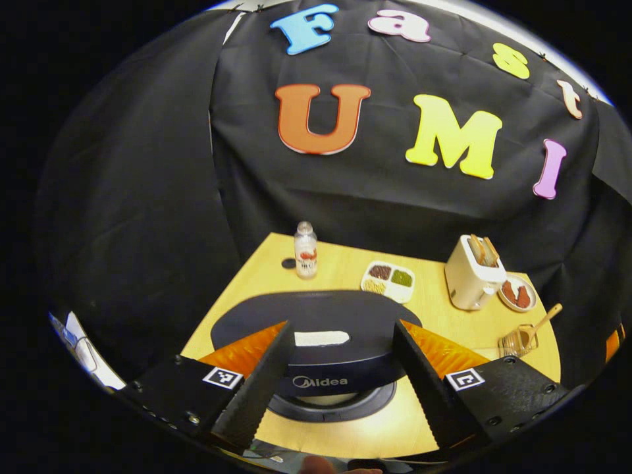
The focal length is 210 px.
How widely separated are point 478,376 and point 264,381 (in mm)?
101

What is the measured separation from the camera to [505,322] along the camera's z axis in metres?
0.37

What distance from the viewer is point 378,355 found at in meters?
0.12

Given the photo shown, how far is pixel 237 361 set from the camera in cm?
8.9

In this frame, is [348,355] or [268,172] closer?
[348,355]

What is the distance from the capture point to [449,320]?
425mm

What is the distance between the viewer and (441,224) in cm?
66.0

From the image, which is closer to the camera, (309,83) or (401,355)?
(401,355)

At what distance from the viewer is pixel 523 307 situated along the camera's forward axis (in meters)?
0.37

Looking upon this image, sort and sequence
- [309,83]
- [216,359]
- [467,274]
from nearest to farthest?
1. [216,359]
2. [467,274]
3. [309,83]

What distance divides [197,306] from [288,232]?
0.60 metres

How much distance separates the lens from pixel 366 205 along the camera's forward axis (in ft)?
2.31

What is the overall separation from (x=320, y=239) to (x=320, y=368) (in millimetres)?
706

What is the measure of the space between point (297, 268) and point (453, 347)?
485mm

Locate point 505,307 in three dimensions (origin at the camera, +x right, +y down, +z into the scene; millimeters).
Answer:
(573, 257, 417)

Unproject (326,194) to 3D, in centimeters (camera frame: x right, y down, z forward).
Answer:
(3.5, -16.7, 71.5)

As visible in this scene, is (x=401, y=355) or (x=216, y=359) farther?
(x=401, y=355)

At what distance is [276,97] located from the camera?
0.56 meters

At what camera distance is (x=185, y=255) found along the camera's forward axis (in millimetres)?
732

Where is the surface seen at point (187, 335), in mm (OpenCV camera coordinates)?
(-659, 528, 779)

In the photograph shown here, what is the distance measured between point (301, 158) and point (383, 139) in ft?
0.93

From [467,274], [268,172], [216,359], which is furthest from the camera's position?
[268,172]

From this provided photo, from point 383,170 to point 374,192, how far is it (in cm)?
9.3
